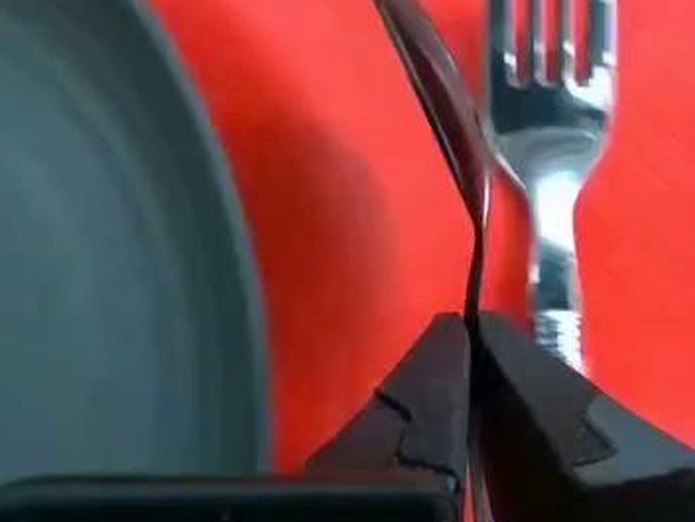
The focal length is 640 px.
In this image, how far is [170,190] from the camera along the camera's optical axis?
0.139 meters

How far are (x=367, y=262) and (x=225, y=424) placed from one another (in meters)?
0.045

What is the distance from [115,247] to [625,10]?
0.125 meters

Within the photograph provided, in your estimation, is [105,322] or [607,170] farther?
[105,322]

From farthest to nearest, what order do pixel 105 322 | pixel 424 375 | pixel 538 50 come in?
pixel 105 322
pixel 538 50
pixel 424 375

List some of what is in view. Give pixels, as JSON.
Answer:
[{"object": "spoon", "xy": [430, 62]}]

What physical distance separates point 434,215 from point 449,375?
0.217ft

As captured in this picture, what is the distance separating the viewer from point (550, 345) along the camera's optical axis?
0.128 meters

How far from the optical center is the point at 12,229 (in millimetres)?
158

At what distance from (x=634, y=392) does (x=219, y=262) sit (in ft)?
0.300

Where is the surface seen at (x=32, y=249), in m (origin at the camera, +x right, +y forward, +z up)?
(-0.073, 0.157, 0.003)

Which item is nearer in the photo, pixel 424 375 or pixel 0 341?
pixel 424 375

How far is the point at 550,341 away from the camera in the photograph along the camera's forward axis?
5.04 inches

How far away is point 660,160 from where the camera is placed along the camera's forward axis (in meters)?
0.131

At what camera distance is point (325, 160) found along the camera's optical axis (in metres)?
0.145

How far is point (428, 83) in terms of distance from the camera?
0.108 meters

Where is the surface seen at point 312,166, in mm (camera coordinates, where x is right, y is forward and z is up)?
(-8, 146, 22)

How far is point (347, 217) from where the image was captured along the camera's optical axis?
144 millimetres
